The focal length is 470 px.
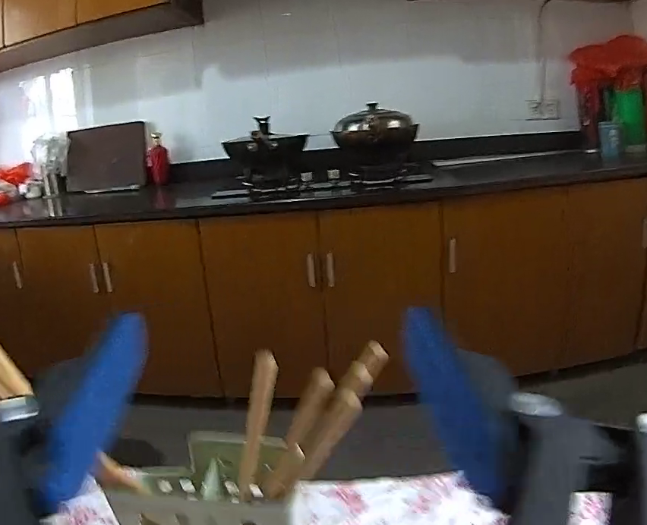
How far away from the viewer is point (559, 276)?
1.387 metres

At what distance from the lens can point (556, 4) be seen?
1.617 meters

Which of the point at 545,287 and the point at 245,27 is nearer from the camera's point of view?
the point at 545,287

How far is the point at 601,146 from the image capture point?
156.8cm

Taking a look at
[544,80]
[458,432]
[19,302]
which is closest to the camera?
[458,432]

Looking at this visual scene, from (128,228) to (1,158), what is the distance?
48.04 inches

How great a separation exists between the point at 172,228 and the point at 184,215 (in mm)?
62

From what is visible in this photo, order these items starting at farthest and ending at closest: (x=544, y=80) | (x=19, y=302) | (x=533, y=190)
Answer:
1. (x=544, y=80)
2. (x=19, y=302)
3. (x=533, y=190)

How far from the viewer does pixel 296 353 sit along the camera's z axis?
150.4 cm

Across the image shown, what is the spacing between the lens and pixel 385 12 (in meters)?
1.686

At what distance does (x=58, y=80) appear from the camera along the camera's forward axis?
1832mm

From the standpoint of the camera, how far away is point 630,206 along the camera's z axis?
1.305 m

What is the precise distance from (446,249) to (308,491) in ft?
3.476

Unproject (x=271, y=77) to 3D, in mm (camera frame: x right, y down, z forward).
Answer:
(-203, -746, 1781)

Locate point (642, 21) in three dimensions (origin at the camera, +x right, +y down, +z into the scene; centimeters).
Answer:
(146.2, -97.6, 151.8)

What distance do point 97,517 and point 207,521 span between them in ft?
0.666

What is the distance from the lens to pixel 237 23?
5.670 feet

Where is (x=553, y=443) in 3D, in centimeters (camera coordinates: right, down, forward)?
(4.4, 3.6, 7.8)

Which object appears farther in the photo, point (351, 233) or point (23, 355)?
point (23, 355)

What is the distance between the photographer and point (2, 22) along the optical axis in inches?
55.41

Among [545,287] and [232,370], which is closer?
[545,287]

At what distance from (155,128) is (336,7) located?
92.8cm

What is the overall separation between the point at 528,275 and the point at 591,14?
1249 millimetres
